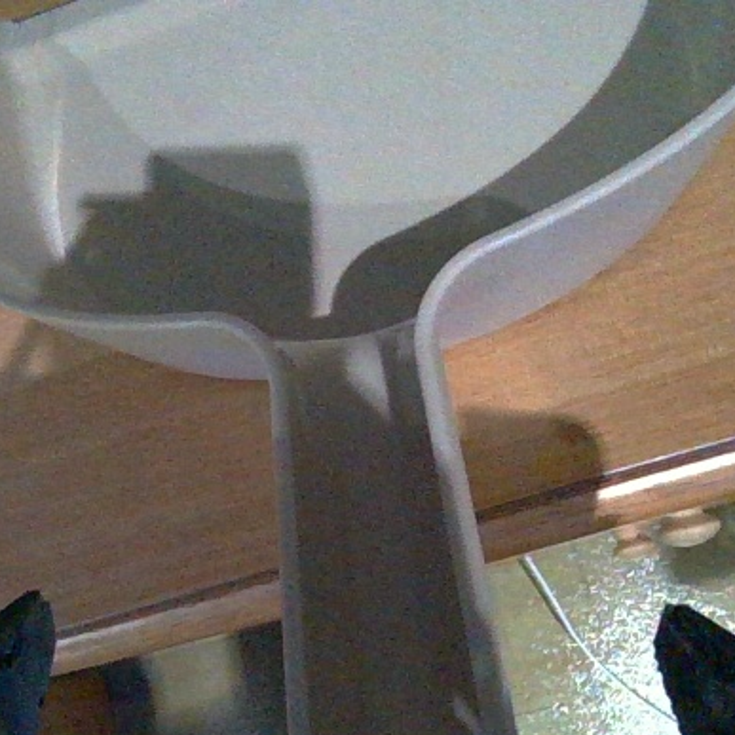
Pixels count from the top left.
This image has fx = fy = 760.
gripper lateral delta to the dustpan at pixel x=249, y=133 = left 1.9 cm
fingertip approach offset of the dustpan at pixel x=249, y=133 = 16.9 cm
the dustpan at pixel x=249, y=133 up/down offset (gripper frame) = up 4.2 cm
